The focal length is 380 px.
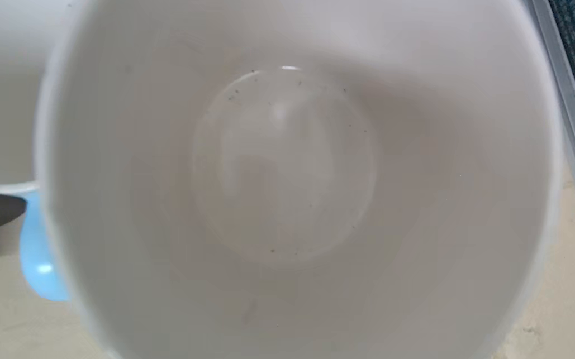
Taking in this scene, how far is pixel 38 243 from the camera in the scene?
145mm

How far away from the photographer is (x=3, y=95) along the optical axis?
177 mm

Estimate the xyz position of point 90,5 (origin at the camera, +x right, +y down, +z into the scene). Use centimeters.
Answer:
(-2.8, -2.4, 5.8)

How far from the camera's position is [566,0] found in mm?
282

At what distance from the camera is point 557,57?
11.48 inches

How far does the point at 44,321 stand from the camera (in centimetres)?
23.5

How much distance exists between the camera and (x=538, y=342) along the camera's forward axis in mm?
217

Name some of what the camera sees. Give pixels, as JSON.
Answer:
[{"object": "bowl", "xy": [294, 152]}]

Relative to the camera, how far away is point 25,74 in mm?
184

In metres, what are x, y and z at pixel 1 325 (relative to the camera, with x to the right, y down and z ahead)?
(-0.153, 0.075, 0.236)

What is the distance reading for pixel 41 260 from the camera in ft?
0.476

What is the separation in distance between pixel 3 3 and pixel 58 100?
13.5 centimetres
